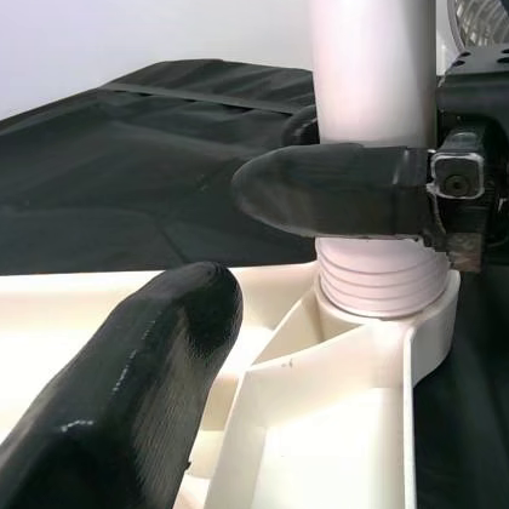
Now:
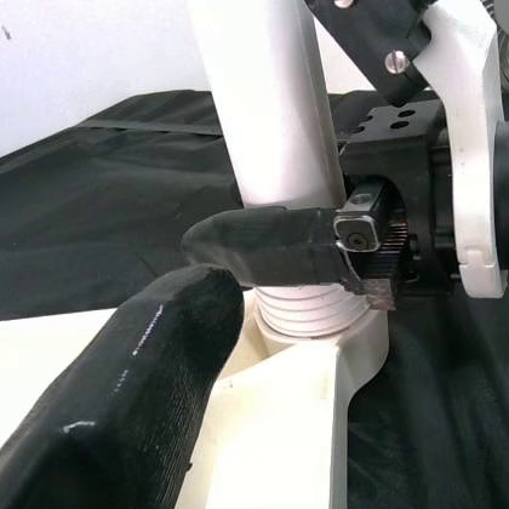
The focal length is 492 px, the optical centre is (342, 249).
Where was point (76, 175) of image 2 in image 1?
[96, 137]
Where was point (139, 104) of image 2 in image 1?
[165, 71]
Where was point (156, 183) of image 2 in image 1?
[181, 152]
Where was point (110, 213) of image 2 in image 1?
[131, 180]
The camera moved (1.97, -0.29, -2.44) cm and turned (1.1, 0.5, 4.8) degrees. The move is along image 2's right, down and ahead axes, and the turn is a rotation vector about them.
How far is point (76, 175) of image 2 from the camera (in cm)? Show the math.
Match in image 1: (96, 137)
Lens distortion: small
Without the rotation = (96, 137) rotated by (-1.1, -0.5, -4.8) degrees = (83, 168)
Parallax in x = 83 - 76 = 7 px, too small to triangulate
Estimated depth ≈ 47.1 cm
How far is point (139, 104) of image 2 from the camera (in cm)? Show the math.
Match in image 1: (165, 71)
Lens distortion: small
Without the rotation = (165, 71) rotated by (-1.1, -0.5, -4.8) degrees = (147, 97)
Parallax in x = 147 - 139 = 8 px, too small to triangulate
Estimated depth ≈ 62.2 cm
